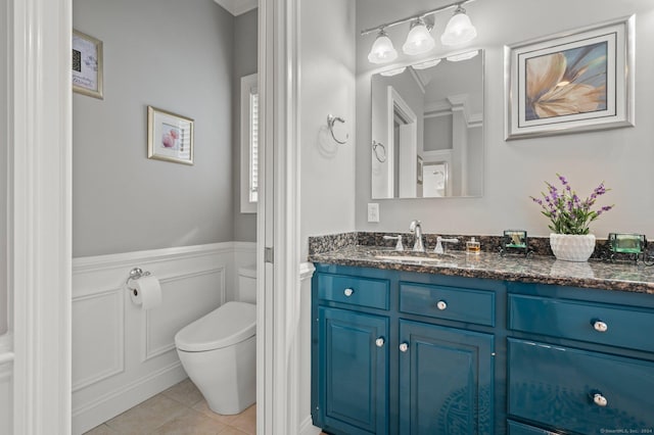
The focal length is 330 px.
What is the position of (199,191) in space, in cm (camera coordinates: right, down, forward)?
(-93, -19, 242)

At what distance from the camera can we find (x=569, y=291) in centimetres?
111

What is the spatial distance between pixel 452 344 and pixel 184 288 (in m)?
1.77

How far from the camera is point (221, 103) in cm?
257

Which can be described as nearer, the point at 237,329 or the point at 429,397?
the point at 429,397

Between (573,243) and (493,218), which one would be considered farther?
(493,218)

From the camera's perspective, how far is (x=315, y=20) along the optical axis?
1694 mm

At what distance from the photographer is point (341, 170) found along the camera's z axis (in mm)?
1971

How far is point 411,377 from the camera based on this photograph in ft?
4.57

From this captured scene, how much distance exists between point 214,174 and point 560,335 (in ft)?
7.53

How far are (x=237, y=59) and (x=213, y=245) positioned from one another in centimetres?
151

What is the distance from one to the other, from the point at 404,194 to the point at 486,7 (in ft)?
3.57

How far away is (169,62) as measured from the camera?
2178mm

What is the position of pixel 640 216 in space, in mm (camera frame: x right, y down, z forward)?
(1384, -2, 1456)

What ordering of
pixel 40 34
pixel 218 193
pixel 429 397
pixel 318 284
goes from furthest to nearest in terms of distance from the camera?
pixel 218 193 → pixel 318 284 → pixel 429 397 → pixel 40 34

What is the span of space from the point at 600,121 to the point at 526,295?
0.96 metres

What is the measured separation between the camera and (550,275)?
3.75 feet

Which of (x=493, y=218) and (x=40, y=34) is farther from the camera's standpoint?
(x=493, y=218)

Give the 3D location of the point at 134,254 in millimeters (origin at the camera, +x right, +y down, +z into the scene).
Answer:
(-1150, 223, 1969)

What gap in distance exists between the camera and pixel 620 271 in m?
1.22

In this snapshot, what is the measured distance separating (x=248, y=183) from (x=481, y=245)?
1733 millimetres

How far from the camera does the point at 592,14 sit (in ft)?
5.07

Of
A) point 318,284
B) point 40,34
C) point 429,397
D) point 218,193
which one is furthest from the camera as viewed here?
point 218,193
